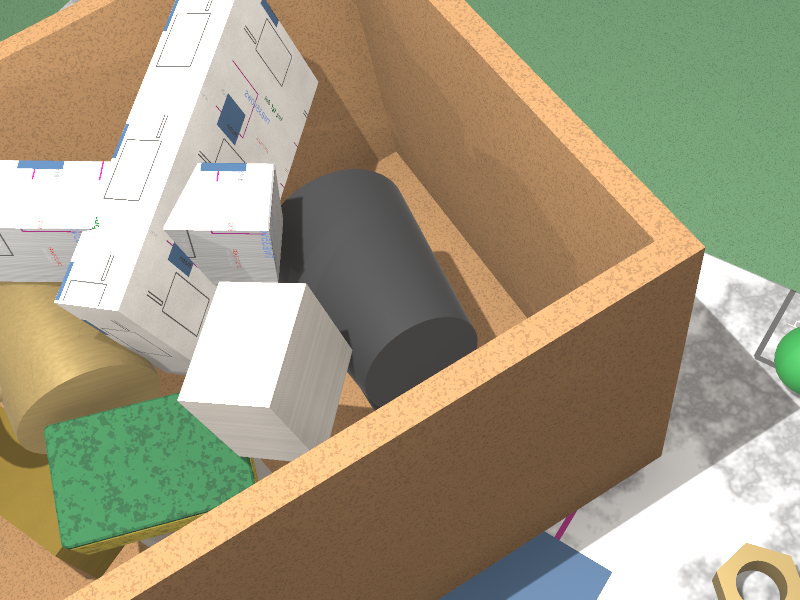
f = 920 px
Depth comparison between the block at (267, 370) and the cup at (374, 280): which is farther?
[A] the block [B] the cup
B
The block at (267, 370) and the spot at (279, 172): distance?
[A] 3 inches [B] 7 inches
B
Which sits further from the lens, the sponge at (138, 473) or the spot at (279, 172)?
[A] the sponge at (138, 473) [B] the spot at (279, 172)
B
Is the separation between the box at (176, 124) and the camera under 30 inches?
[A] No [B] Yes
B
Could you estimate how far the spot at (563, 548) is from the camera?
[A] 6 inches [B] 9 inches [C] 20 inches [D] 13 inches
C
please estimate depth for the spot at (43, 377)
[A] 2 inches [B] 4 inches [C] 17 inches [D] 8 inches
C
Tell me how far it is between the spot at (267, 62) and the box at (176, 124).
[A] 14 inches [B] 3 inches [C] 31 inches [D] 7 inches
B
does the camera sit more than 25 inches from the spot at (173, 169)
[A] Yes [B] No
B
